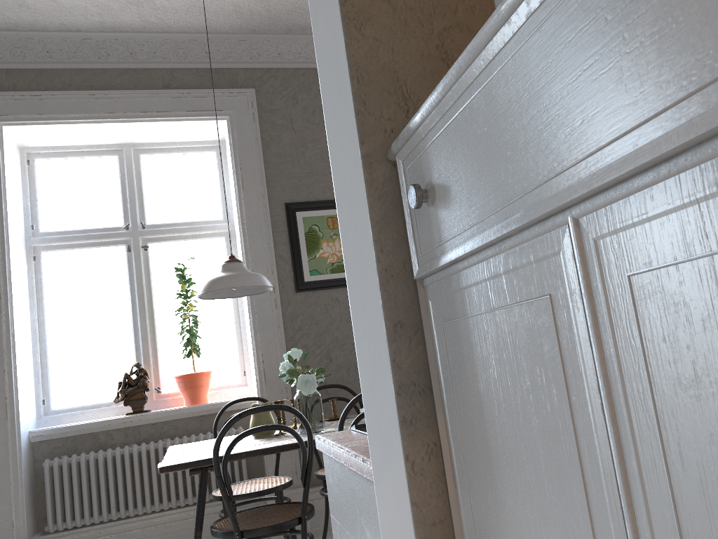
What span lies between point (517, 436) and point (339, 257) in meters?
3.74

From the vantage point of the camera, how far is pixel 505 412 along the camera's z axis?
57 centimetres

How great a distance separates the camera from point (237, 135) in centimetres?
419

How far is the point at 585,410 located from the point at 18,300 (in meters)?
4.10

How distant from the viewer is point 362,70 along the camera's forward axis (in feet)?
2.65

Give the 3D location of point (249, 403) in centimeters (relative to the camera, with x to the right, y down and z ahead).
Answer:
(-90, 89, 410)

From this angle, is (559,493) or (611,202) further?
(559,493)

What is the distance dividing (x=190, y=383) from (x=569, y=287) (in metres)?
3.88

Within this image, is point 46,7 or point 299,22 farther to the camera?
point 299,22

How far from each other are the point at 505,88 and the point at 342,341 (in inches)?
147

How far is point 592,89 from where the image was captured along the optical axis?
1.31 feet

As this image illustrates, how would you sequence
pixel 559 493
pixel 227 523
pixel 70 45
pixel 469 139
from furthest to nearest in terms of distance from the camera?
pixel 70 45
pixel 227 523
pixel 469 139
pixel 559 493

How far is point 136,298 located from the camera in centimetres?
422

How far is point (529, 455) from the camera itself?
1.77 feet

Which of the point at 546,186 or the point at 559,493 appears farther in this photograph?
the point at 559,493

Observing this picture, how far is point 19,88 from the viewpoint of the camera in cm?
389

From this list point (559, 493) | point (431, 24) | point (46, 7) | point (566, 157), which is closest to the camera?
point (566, 157)

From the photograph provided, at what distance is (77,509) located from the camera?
3673 mm

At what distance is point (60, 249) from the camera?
4.16m

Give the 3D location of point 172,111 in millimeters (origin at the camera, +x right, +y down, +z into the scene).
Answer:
(-1409, -1042, 4094)

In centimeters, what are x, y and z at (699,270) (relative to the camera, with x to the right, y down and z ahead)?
(17, 0, 34)

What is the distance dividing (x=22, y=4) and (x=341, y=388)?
2919 millimetres

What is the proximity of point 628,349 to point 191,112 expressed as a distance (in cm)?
415
